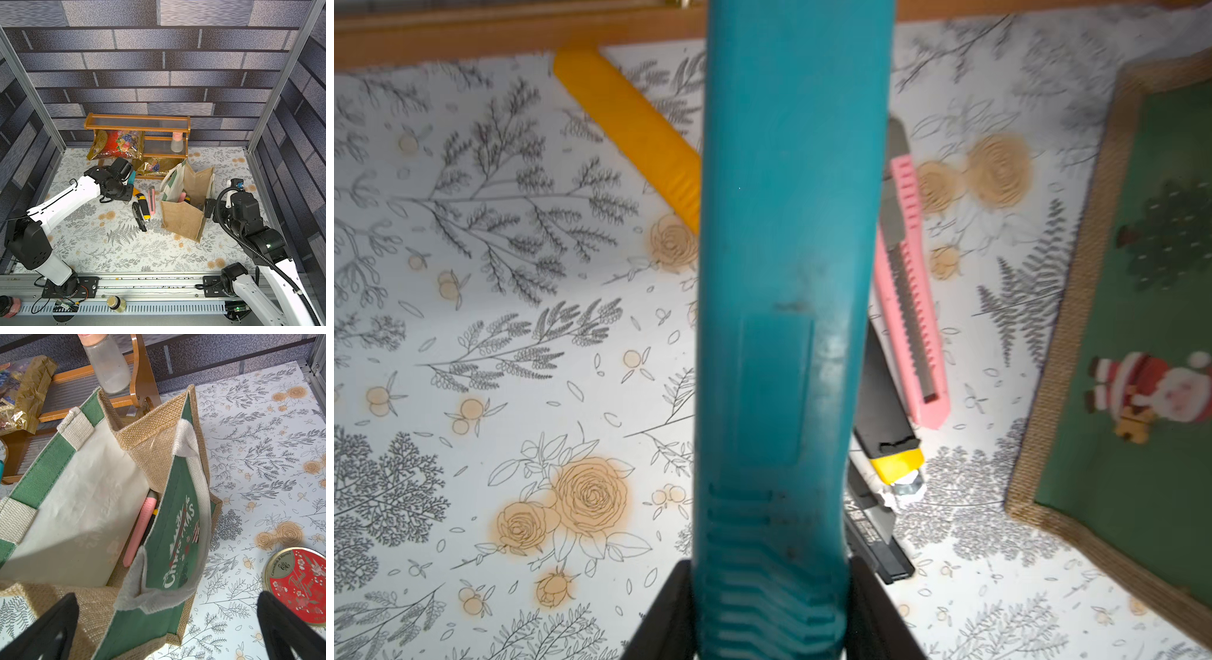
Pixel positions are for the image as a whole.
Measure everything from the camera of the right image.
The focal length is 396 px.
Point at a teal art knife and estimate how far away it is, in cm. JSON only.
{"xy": [783, 306], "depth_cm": 6.1}
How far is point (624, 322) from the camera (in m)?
0.217
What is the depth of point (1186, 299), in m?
0.190
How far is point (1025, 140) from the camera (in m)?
0.226
